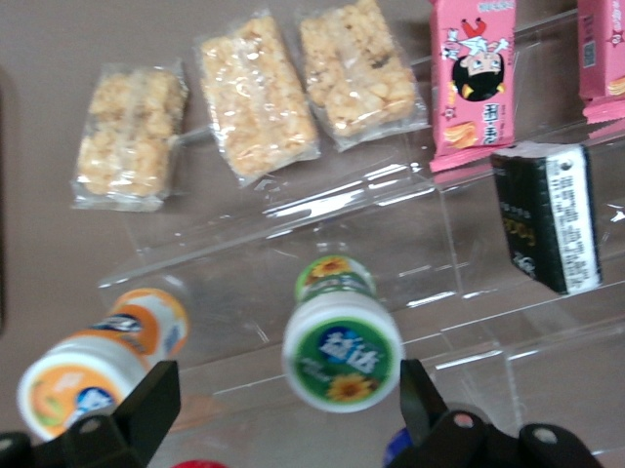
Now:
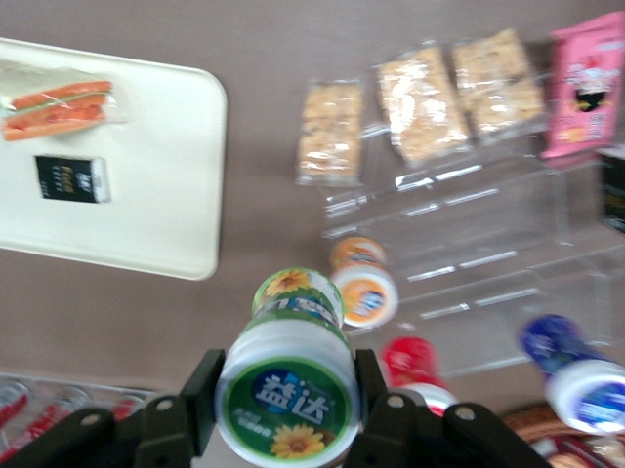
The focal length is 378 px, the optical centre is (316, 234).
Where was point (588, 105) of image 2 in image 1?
[472, 90]
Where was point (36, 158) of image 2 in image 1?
out of view
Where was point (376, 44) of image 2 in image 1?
[199, 18]
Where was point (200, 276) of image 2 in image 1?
out of view
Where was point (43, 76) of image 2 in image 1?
out of view
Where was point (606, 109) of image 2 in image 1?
[500, 98]
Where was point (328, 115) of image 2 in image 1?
[121, 109]
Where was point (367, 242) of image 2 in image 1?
[154, 294]
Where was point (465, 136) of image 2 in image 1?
[310, 138]
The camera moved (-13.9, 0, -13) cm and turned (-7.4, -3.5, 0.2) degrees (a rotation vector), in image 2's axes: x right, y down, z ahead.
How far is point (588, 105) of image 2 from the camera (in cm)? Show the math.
Match in image 1: (472, 90)
Lens distortion: small
Corrected for the turn = (472, 90) rotated by (7.4, 3.5, -0.2) degrees = (510, 25)
Disparity in y = 25 - 105 = -80 px
Pixels from centre = 25 - 234 = -209 px
Depth = (focal length * move down - pixels from centre * move ahead) / disparity = (378 * 0 - (-209) * (-13)) / (-80) = (0 - 2717) / (-80) = -2717 / (-80) = 34.0 cm
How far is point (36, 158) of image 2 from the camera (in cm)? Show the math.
Match in image 1: out of view, so can't triangulate
Depth by eye ≈ 44.9 cm
